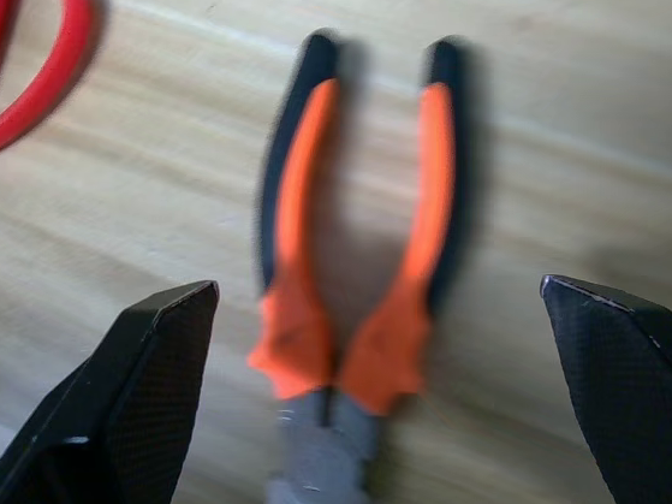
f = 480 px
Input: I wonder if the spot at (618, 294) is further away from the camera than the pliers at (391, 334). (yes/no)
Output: no
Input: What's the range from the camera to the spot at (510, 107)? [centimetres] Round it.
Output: 14
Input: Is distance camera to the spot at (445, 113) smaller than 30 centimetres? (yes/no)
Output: yes
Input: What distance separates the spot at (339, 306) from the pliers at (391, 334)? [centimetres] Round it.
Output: 2
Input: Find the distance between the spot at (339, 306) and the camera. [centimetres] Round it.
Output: 13
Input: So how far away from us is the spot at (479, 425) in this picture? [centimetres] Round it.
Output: 12
